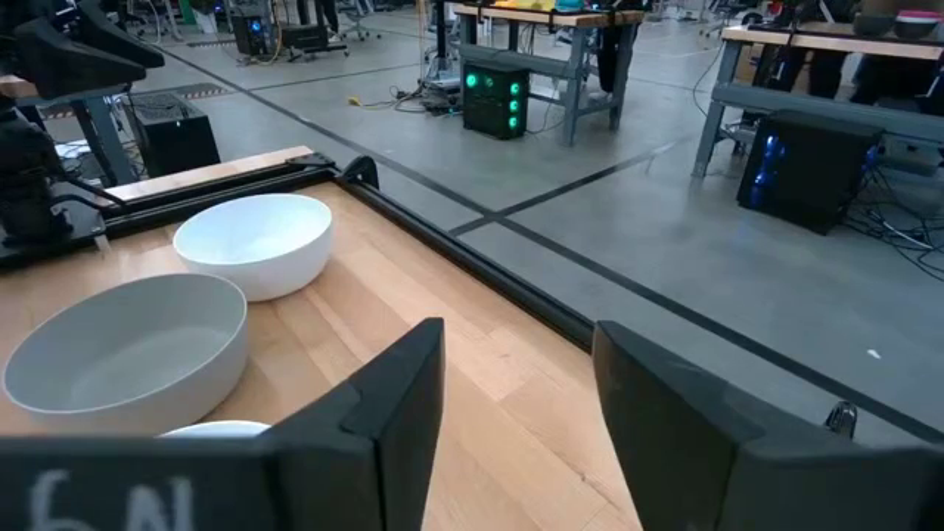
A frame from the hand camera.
How far off is the mid-table white bowl at x=126, y=368 from whoever took this picture (m)? Roughly is fine. Return JSON. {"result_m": 0.40}
From this photo, how wide is the top bowl at x=257, y=241 (m)? Roughly is fine. Return JSON. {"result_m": 0.15}
